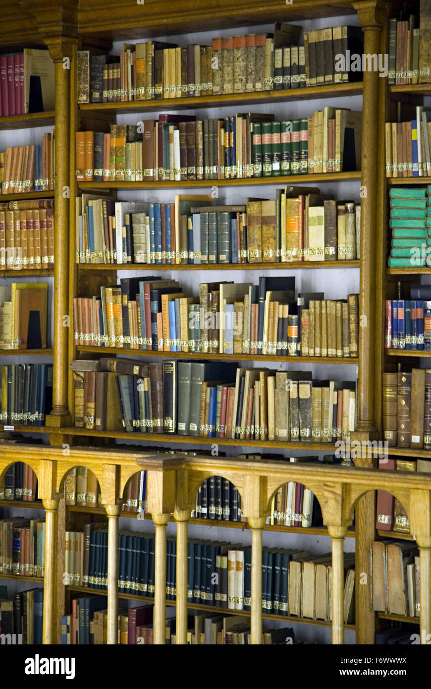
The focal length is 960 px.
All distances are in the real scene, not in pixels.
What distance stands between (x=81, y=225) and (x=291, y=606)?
2.20 m

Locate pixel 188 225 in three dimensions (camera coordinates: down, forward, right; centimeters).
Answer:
(-59, 473, -13)

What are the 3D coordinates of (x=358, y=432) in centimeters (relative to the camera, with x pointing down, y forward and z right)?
(39, 421, 63)

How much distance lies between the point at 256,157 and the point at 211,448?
1.50 m

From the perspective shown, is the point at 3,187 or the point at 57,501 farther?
the point at 3,187

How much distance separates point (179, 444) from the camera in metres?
5.07

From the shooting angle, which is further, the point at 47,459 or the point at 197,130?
the point at 197,130

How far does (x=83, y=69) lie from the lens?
497cm

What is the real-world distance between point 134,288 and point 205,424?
2.64 feet

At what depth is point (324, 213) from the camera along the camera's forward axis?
172 inches

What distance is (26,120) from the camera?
5270 mm

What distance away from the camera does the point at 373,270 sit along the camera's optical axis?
4.22 metres

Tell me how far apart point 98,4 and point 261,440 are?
92.9 inches

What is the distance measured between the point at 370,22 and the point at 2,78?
2209mm

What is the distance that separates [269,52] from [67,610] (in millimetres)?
3065

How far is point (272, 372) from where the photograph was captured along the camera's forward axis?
456 cm

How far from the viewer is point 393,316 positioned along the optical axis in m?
4.23

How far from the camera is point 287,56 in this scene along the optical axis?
4.44 metres

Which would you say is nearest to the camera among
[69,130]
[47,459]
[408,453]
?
[47,459]

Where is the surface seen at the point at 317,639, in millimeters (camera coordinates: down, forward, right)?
(1446, 4684, 499)

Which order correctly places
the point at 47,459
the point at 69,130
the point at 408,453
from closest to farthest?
the point at 47,459, the point at 408,453, the point at 69,130

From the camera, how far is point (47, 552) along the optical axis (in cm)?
293

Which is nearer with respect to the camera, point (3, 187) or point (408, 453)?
point (408, 453)
